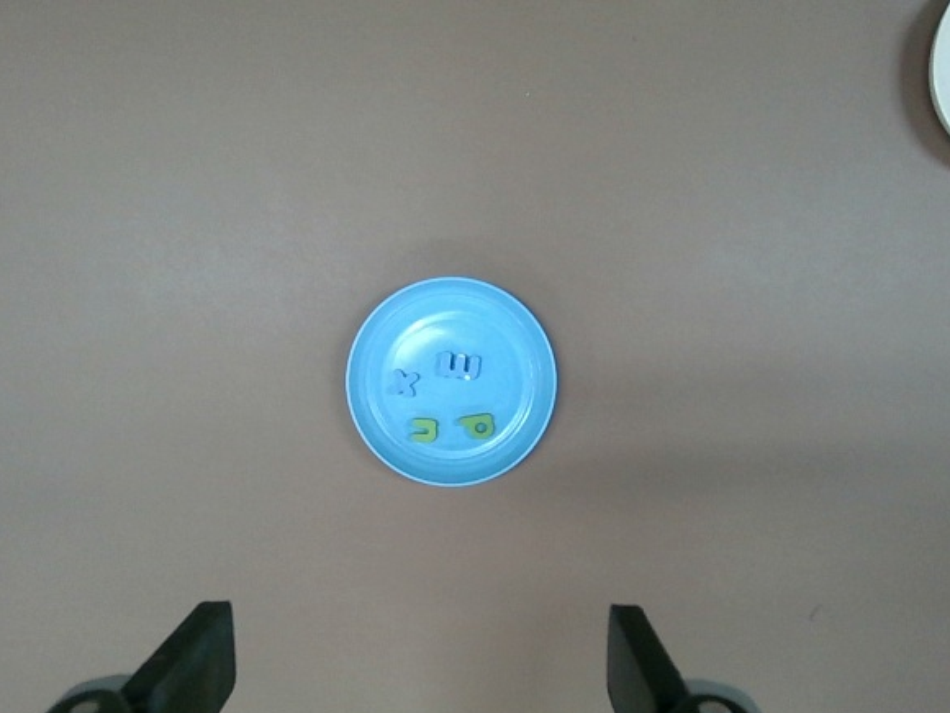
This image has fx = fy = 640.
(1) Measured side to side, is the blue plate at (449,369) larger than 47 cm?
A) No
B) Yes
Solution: A
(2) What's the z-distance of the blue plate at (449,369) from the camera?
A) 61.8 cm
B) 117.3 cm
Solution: A
